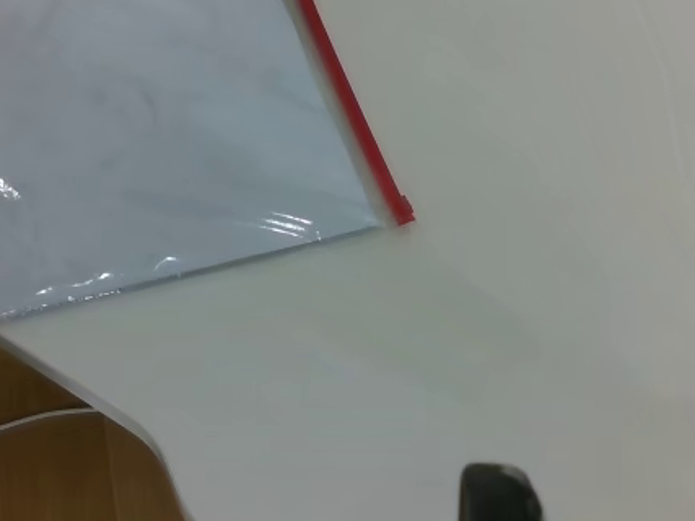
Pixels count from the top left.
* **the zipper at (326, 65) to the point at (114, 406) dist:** 24.9 cm.
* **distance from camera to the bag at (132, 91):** 58.3 cm.
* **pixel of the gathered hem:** No gathered hem in this image.
